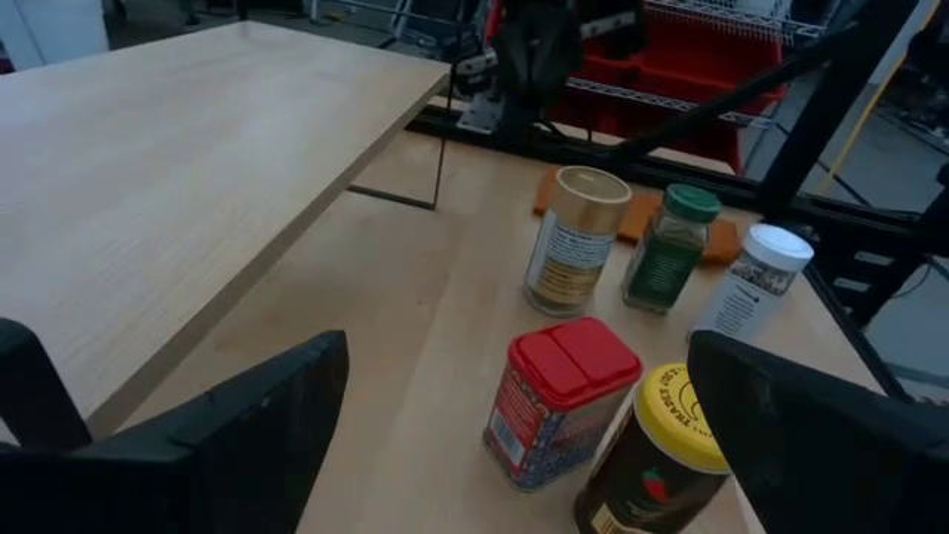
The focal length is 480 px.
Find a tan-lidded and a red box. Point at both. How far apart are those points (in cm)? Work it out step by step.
Tan-lidded: pixel (574, 242), depth ≈ 35.8 cm
Red box: pixel (562, 399), depth ≈ 22.8 cm
Gap in the image plane ≈ 8.8 cm
Depth gap = 35.8 − 22.8 = 13.0 cm
Straight-line distance = √(gap in the image plane² + depth gap²) = √(8.8² + 13.0²) = 15.7 cm
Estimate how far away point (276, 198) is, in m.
0.202
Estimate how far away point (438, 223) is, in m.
0.496
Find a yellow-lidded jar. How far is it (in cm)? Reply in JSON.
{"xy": [653, 460], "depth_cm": 20.1}
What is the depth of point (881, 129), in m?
4.310
